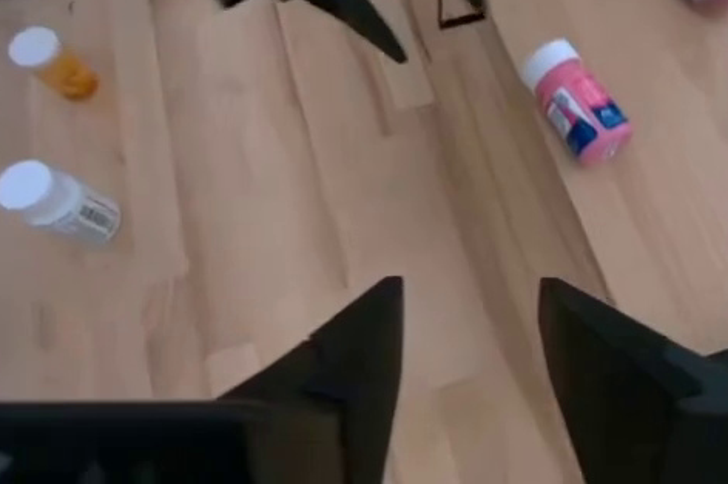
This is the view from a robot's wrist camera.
- How far do I shift left or right to line up with the white cap @ <554, 53>?
- Right by 69 mm.
- In the wrist view, how should the gripper be shifted to sit in line with the pink medicine bottle @ <585, 116>?
- Right by 84 mm, up by 2 mm.
- Going by the picture from the wrist, should the gripper shift up or shift down to point at the white cap @ <554, 53>?
- Up.
- Give the along-axis distance from the fingertip plane to the white cap @ <554, 53>.
- 242 mm.
